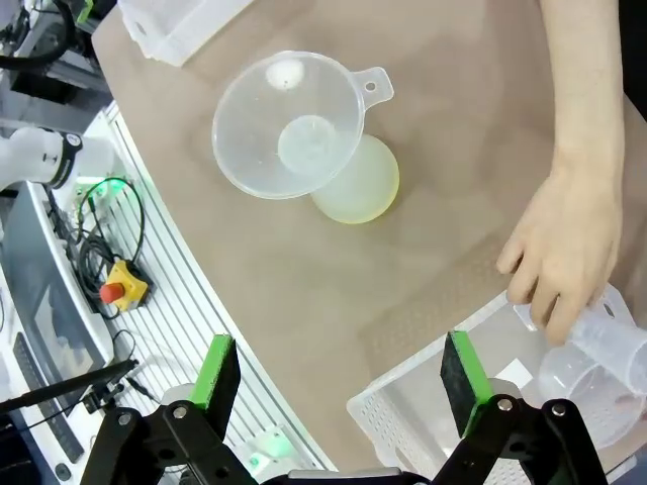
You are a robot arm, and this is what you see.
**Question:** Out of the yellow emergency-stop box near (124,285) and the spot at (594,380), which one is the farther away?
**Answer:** yellow emergency-stop box near (124,285)

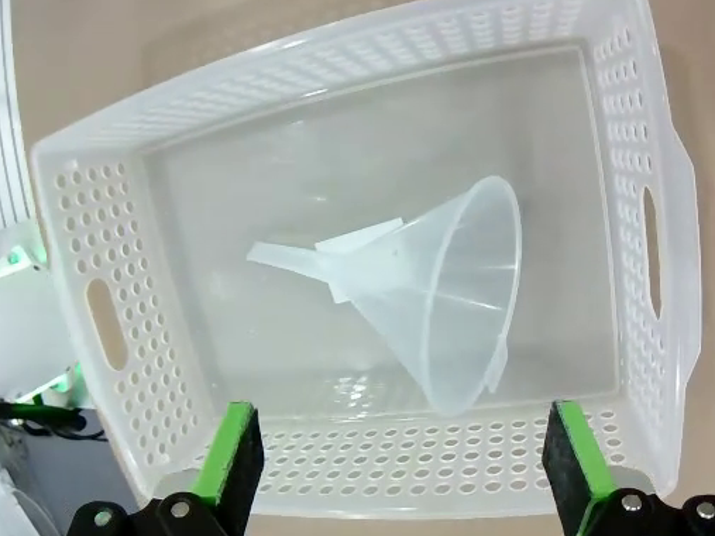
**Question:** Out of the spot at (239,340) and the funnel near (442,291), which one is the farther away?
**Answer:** spot at (239,340)

